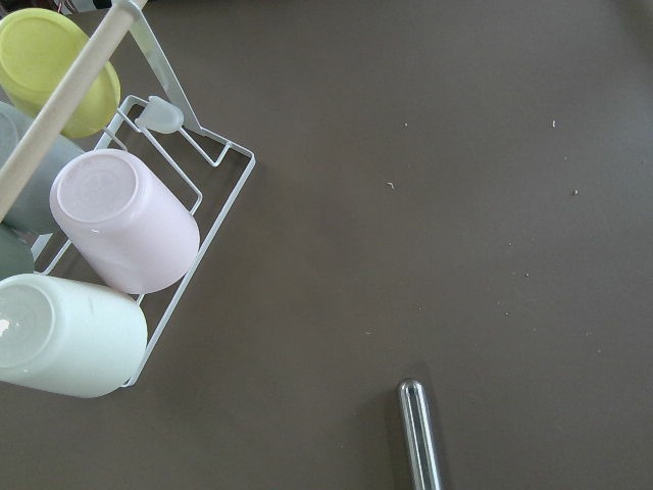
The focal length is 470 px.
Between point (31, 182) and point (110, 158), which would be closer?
point (110, 158)

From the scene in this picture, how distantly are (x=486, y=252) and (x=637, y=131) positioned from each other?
0.671 feet

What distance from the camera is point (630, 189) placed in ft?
1.502

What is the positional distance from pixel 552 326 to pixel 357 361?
0.179 metres

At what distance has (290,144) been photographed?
0.453 meters

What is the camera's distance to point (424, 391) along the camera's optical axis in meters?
0.411

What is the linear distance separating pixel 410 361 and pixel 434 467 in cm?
8.5

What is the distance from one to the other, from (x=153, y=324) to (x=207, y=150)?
16.6cm

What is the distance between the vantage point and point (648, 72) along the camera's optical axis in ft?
1.592

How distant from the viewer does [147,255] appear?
0.972ft

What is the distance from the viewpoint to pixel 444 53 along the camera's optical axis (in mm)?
480

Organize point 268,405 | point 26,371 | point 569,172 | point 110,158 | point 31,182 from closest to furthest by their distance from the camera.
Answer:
point 26,371 → point 110,158 → point 31,182 → point 268,405 → point 569,172

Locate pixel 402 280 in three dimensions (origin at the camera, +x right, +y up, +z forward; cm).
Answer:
(6.8, -2.9, 43.1)

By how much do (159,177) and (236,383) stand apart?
20.0cm

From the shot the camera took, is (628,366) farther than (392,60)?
No

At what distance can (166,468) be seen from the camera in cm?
39.0

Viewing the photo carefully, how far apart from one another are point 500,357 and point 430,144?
0.683ft

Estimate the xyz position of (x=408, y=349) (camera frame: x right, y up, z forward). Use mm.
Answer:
(72, -90, 418)

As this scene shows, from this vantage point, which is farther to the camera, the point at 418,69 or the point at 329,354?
the point at 418,69

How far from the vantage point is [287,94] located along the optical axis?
46.4 centimetres

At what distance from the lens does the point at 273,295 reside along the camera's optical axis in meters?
0.423

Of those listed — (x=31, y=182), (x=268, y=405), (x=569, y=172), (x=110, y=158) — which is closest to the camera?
(x=110, y=158)

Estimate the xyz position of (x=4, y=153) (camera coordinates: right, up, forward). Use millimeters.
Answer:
(-185, 54, 271)
